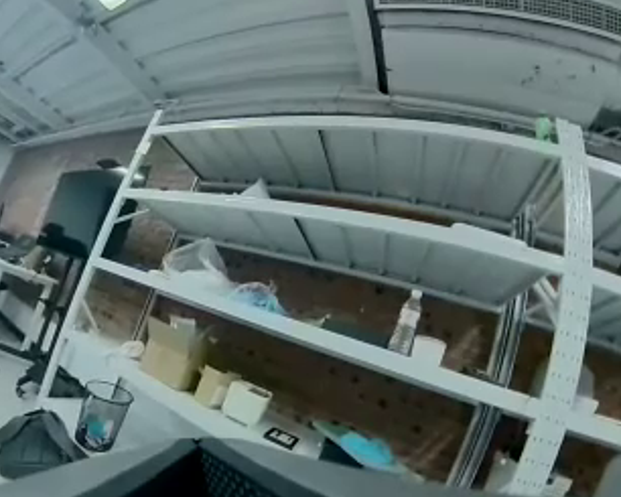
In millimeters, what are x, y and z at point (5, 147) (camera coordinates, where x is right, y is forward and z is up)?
(-4583, 3136, 1861)

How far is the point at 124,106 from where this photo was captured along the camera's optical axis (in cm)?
278.9

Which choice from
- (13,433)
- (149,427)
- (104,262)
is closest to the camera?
(13,433)

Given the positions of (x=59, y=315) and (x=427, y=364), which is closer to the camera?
(x=427, y=364)

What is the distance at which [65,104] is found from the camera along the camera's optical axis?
277.0 cm

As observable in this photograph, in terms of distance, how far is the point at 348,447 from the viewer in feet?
2.868

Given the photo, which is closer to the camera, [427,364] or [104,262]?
[427,364]

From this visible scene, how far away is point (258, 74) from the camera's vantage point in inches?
88.74

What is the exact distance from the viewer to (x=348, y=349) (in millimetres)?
909

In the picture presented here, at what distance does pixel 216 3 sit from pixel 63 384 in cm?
277.3

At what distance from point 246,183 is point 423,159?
1.048m

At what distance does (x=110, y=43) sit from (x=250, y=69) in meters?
1.161

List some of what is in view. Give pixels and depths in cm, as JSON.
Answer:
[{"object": "shelves", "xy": [339, 345], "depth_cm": 91.7}]

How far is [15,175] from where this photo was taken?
2.990 meters

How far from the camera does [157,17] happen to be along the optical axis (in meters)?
1.761

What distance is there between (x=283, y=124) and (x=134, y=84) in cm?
184.3

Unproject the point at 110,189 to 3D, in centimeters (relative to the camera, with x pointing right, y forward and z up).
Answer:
(-127.2, 170.8, 43.1)

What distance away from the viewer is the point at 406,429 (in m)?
1.356
